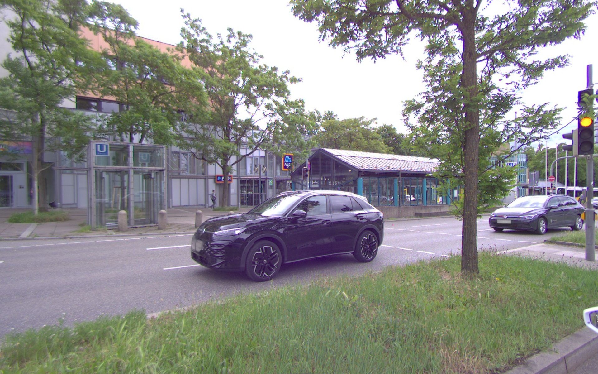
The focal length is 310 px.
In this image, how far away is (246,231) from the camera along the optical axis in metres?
5.56

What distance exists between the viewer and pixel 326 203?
693cm

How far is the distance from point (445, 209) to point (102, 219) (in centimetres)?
1547

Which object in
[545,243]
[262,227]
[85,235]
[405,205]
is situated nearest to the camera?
[262,227]

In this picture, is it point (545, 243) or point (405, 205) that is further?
point (405, 205)

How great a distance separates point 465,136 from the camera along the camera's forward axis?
4262 mm

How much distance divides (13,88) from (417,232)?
1754cm

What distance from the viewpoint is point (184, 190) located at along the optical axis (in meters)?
28.4

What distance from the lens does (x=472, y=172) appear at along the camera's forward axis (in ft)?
14.1

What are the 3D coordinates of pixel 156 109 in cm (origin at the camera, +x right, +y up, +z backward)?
(-730, 385, -1544)

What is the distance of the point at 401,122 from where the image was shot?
4.95m

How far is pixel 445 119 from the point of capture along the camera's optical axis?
15.6ft

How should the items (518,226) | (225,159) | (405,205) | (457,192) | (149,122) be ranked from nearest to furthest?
(457,192), (518,226), (149,122), (405,205), (225,159)

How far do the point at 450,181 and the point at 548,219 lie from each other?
10.6 m

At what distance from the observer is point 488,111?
14.2 feet

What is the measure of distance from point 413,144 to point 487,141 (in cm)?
117

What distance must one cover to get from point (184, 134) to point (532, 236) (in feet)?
87.2

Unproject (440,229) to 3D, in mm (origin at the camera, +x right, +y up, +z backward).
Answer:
(5737, -1587, -12640)

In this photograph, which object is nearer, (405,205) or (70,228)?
(70,228)

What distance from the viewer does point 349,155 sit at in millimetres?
21087

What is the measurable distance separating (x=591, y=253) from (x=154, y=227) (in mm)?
14171

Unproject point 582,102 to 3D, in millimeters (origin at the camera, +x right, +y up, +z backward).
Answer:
(3400, 1011, -3705)
